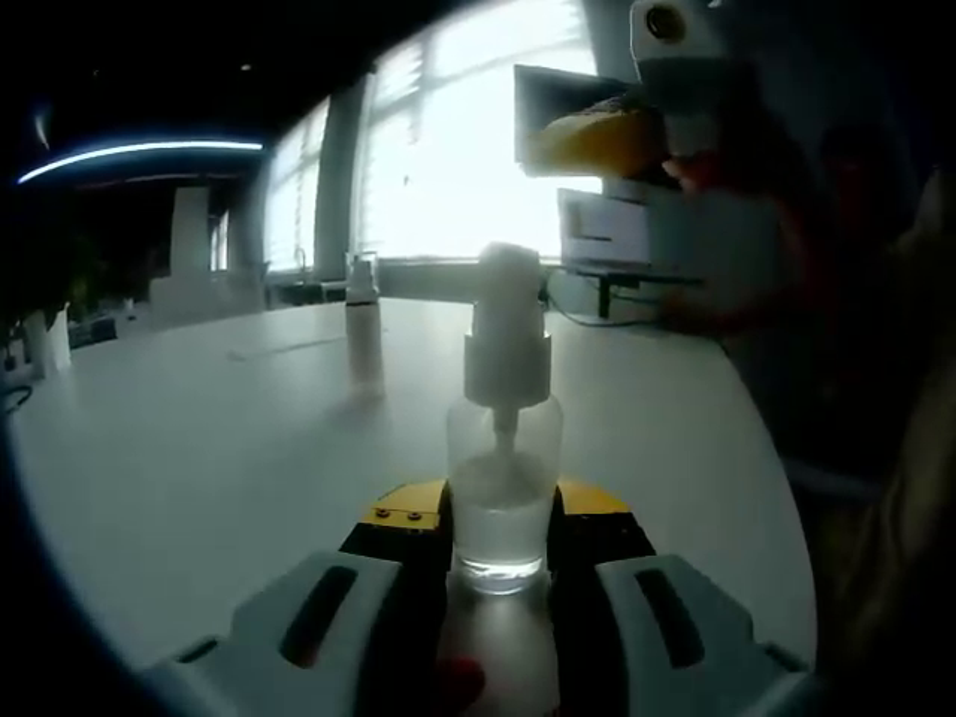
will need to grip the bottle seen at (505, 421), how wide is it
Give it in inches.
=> approx. 1.2 in
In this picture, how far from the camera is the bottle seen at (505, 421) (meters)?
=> approx. 0.073 m
